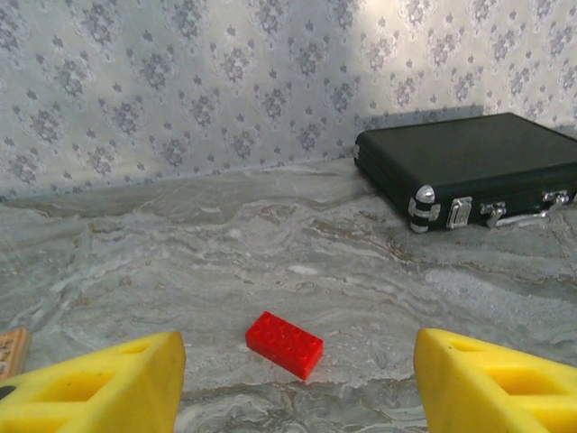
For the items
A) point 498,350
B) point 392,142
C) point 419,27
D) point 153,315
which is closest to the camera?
point 498,350

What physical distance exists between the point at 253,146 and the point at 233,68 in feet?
0.431

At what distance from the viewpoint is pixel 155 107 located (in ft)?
1.785

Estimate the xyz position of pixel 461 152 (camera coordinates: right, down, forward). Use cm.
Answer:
(23.1, -8.8, 48.3)

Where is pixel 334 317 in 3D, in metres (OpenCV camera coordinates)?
(0.041, 0.099, 0.350)

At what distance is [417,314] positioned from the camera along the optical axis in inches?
13.76

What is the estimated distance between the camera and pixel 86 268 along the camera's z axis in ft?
1.364

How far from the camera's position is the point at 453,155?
0.475 metres

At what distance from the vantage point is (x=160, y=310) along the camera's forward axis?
362 mm

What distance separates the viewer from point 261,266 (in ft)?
1.348

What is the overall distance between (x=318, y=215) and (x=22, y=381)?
0.433 metres

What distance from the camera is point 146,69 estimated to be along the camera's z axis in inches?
20.17

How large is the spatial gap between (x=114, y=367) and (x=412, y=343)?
0.304m

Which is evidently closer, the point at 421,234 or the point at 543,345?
the point at 543,345

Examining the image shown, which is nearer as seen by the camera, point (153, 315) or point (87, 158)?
point (153, 315)

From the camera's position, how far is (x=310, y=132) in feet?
2.033

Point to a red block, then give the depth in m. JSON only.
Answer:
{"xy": [284, 343], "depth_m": 0.302}
